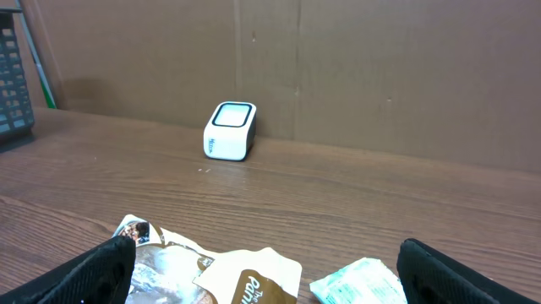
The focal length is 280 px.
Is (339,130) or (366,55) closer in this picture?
(366,55)

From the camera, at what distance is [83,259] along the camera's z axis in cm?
7.3

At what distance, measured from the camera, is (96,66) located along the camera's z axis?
0.792 meters

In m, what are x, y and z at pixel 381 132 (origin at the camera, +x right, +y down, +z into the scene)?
(0.240, -0.040, 0.578)

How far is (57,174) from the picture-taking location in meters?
0.506

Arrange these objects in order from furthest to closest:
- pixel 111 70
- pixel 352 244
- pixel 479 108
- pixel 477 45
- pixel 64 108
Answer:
pixel 64 108
pixel 111 70
pixel 479 108
pixel 477 45
pixel 352 244

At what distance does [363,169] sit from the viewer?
0.530m

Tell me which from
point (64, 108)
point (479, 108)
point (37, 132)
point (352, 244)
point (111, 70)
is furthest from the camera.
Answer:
point (64, 108)

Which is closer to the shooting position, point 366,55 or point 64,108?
point 366,55

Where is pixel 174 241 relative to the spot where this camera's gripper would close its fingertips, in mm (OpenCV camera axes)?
(-111, 72, 230)

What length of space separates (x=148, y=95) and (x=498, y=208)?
80.8 centimetres

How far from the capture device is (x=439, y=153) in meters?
0.555

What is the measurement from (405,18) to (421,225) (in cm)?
35.8

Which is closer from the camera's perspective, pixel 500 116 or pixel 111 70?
pixel 500 116

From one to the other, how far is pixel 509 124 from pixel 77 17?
104.8 cm

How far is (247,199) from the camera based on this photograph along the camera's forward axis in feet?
1.439

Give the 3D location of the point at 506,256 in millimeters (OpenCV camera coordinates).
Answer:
(292, 129, 333)

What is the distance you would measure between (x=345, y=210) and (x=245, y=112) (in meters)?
0.289

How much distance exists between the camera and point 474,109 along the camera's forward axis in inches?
19.86

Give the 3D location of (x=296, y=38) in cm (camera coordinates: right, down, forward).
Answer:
(5.8, -23.2, 56.5)

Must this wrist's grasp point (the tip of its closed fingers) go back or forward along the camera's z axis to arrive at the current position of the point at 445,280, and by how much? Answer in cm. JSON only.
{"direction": "back", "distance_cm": 2.5}

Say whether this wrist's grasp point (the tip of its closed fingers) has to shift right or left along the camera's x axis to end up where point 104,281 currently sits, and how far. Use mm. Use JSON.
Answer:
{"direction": "left", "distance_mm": 47}

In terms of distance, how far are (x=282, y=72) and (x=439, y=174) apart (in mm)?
373

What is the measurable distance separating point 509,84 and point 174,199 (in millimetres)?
602

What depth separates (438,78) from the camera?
1.655 ft

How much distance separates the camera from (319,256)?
0.333m

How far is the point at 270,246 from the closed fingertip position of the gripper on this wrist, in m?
0.267
